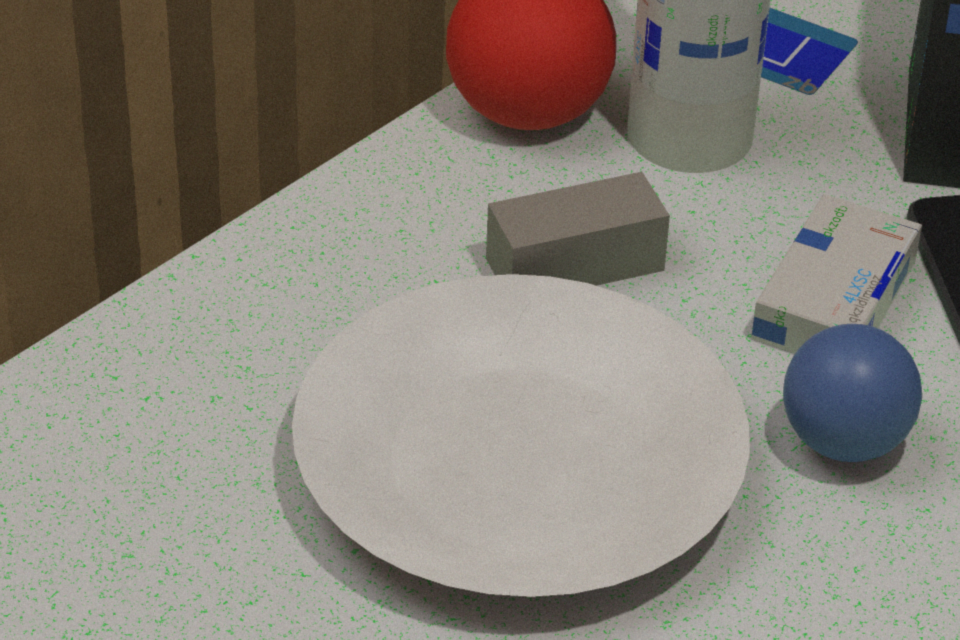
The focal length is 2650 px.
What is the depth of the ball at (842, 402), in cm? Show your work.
Physical size ≈ 5.6 cm
Edges: (803, 441), (901, 344)
Size in pixels = √((901 − 803)² + (441 − 344)²) = 138 px
Depth = focal length × physical size ÷ size in pixels = 2650 × 5.6 ÷ 138 = 107.5 cm
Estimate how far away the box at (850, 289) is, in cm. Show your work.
Physical size ≈ 5.0 cm
Edges: (786, 253), (887, 310)
Size in pixels = √((887 − 786)² + (310 − 253)²) = 116 px
Depth = focal length × physical size ÷ size in pixels = 2650 × 5.0 ÷ 116 = 114.2 cm
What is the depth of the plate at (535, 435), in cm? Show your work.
Physical size ≈ 18.5 cm
Edges: (293, 422), (749, 448)
Size in pixels = √((749 − 293)² + (448 − 422)²) = 457 px
Depth = focal length × physical size ÷ size in pixels = 2650 × 18.5 ÷ 457 = 107.3 cm
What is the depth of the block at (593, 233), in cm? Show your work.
Physical size ≈ 8.3 cm
Edges: (486, 256), (669, 218)
Size in pixels = √((669 − 486)² + (256 − 218)²) = 187 px
Depth = focal length × physical size ÷ size in pixels = 2650 × 8.3 ÷ 187 = 117.6 cm
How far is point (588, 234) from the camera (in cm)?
115.4
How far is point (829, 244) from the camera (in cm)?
116.7
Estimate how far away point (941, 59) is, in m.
1.187
